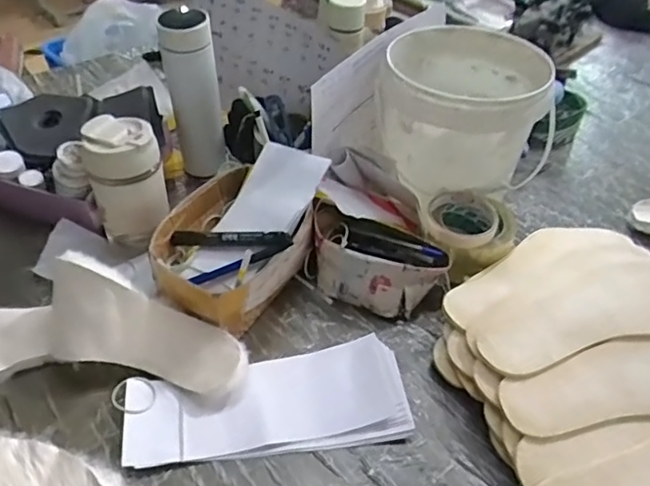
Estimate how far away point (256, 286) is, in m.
0.600
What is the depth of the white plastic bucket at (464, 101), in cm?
75.3
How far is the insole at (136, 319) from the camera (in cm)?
56.5
